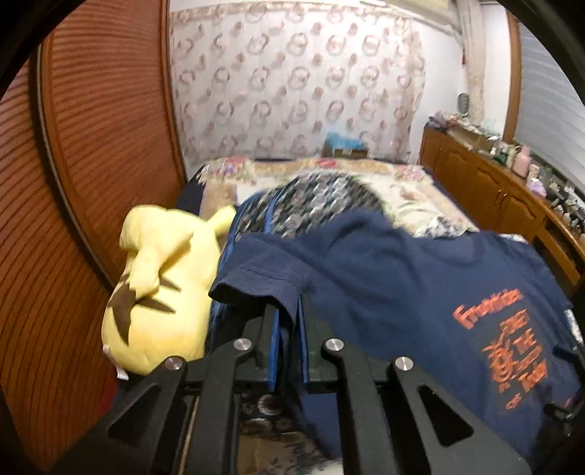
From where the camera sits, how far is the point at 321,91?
153.6 centimetres

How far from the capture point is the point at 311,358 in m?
0.068

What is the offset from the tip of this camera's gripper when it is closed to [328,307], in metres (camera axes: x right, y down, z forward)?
(0.027, 0.012, 0.026)

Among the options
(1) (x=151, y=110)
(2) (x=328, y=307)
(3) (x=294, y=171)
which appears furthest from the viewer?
(3) (x=294, y=171)

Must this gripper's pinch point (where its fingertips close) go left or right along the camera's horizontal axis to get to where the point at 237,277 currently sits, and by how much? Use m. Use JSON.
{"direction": "left", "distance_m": 0.027}

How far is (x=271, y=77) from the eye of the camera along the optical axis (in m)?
1.433

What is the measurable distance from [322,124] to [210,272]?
172.4 centimetres

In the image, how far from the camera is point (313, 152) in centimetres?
187.6

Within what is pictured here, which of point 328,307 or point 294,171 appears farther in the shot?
point 294,171

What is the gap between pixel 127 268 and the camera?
0.359m

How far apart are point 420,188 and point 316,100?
1.121m

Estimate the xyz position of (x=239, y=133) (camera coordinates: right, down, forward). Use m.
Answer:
(-0.431, -0.926, 1.713)

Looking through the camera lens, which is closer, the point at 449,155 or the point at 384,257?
the point at 384,257

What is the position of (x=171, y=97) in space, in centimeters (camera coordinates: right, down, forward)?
(-54.7, -66.8, 76.4)

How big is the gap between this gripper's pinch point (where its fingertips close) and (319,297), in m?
0.037

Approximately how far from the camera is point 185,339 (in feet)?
1.014

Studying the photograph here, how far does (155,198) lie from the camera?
0.758 m

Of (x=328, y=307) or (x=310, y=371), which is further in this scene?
(x=328, y=307)

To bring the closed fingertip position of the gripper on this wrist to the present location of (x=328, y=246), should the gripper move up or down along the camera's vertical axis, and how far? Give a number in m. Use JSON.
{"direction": "up", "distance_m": 0.032}

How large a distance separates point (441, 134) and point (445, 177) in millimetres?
394

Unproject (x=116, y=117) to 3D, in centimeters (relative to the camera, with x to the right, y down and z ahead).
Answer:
(-53.5, -38.3, 45.2)

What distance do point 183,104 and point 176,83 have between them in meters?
0.210

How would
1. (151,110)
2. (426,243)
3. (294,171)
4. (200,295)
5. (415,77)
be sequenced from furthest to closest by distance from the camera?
(415,77) > (294,171) > (151,110) > (200,295) > (426,243)

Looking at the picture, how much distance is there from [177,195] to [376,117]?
1706 mm

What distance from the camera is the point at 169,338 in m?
0.294

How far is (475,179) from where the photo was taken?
120.1 centimetres

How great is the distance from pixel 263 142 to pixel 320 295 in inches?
73.88
